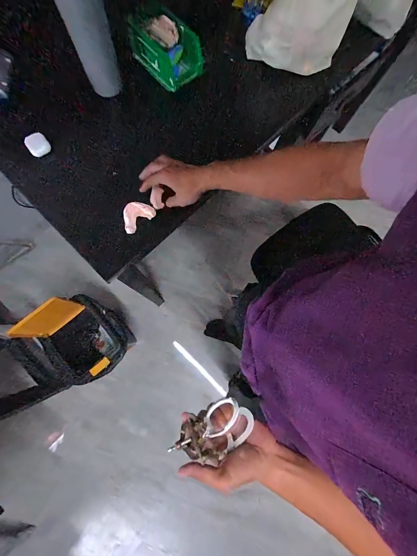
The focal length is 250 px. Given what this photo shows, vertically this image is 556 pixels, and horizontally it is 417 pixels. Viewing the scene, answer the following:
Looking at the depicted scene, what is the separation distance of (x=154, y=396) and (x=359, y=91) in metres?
1.531

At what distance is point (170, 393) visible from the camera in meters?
1.293

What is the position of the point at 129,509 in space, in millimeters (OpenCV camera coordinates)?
(-355, 1045, 1146)

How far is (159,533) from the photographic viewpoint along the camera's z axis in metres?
1.127

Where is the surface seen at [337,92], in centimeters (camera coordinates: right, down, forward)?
(44.6, -63.8, 87.5)

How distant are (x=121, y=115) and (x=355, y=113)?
0.837 meters

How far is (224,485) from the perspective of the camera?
1.055 ft

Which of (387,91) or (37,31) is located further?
(387,91)

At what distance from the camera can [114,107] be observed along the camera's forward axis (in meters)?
0.673

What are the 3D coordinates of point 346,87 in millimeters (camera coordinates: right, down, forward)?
(470, -646, 862)

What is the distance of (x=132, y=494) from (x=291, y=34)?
5.691ft

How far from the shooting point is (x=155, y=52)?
60.5 centimetres

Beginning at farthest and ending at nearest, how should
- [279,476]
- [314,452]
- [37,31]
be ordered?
[37,31], [279,476], [314,452]

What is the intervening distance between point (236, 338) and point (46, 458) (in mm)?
1017

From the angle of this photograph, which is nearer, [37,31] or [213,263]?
[37,31]

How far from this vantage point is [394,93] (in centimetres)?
88.7

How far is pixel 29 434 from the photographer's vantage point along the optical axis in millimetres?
1130

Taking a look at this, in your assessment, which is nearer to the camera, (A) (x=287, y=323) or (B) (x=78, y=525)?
(A) (x=287, y=323)

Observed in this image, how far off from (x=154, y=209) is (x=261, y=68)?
62.0 centimetres

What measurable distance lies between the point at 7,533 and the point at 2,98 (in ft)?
4.970

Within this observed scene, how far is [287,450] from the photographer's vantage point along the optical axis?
0.357 meters

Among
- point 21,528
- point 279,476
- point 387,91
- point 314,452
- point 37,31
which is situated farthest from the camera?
point 21,528

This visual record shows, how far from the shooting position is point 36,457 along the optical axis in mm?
1125
